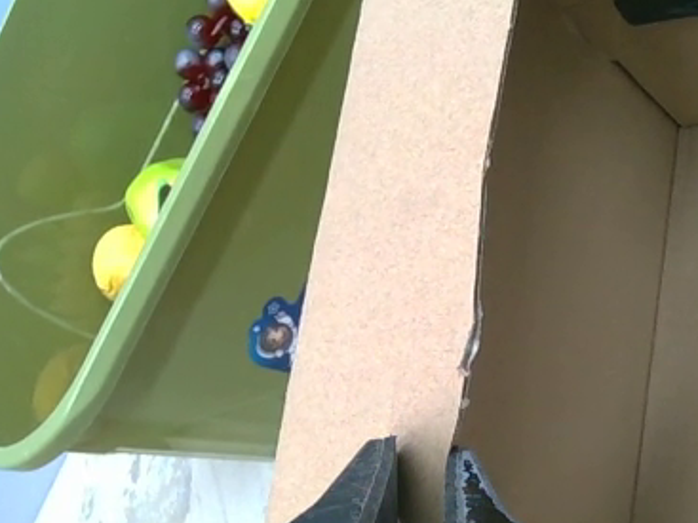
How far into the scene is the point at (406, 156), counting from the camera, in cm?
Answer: 15.9 centimetres
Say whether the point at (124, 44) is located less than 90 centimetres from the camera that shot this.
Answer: yes
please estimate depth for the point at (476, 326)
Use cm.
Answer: 13.5 centimetres
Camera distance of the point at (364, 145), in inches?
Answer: 6.7 inches
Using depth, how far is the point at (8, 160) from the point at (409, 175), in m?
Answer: 0.409 metres
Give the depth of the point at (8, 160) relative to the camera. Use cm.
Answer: 49.9 centimetres
